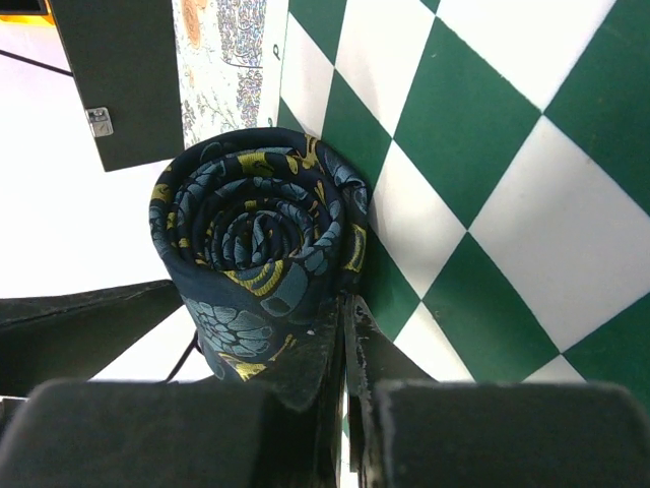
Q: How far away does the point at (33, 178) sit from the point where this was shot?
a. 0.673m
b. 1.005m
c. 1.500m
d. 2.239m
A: a.
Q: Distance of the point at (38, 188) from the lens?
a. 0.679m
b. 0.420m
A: a.
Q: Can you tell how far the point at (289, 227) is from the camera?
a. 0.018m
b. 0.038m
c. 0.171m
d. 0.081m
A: c.
